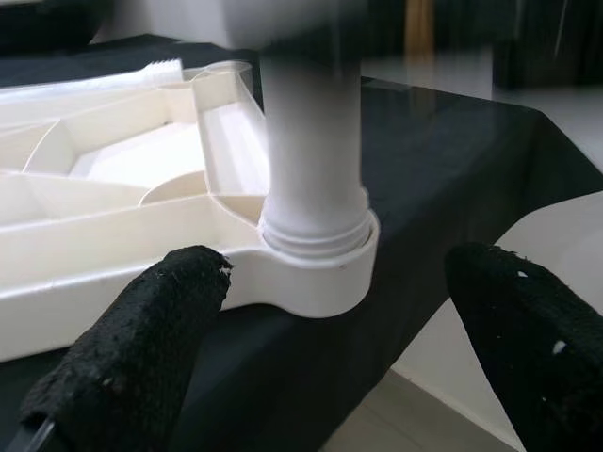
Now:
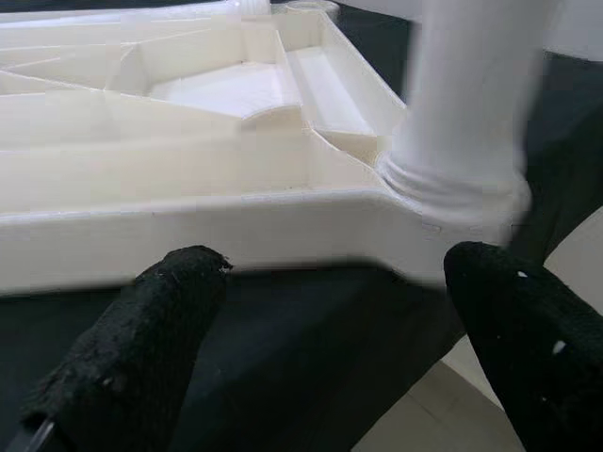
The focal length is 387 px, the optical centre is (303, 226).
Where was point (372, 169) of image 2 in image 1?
[255, 229]
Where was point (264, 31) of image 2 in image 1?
[184, 95]
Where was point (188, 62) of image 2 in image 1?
[114, 130]
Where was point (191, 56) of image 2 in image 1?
[116, 125]
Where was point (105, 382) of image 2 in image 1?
on the gripper
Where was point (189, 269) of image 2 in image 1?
on the gripper
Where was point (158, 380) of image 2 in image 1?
on the gripper
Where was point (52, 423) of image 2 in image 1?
on the gripper
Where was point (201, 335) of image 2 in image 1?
on the gripper
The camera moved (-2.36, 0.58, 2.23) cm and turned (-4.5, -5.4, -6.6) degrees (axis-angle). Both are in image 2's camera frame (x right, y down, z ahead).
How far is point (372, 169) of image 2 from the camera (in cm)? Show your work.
In image 1: (255, 229)
Lens distortion: small
With the camera's turn undone = (255, 229) rotated by (4.5, 5.4, 6.6) degrees = (293, 195)
Parallax in x = 293 − 372 = -79 px
Pixels from centre = 293 − 303 = -10 px
Depth = (focal length × move right − pixels from centre × move ahead) / parallax = (387 × (-2.36) − (-10) × 2.23) / (-79) = (-913.32 − (-22.3)) / (-79) = -891.02 / (-79) = 11.3 cm
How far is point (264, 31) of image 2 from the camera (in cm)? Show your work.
In image 1: (184, 95)
Lens distortion: small
With the camera's turn undone = (184, 95) rotated by (4.5, 5.4, 6.6) degrees = (237, 53)
Parallax in x = 237 − 264 = -27 px
Pixels from centre = 237 − 303 = -66 px
Depth = (focal length × move right − pixels from centre × move ahead) / parallax = (387 × (-2.36) − (-66) × 2.23) / (-27) = (-913.32 − (-147.18)) / (-27) = -766.14 / (-27) = 28.4 cm
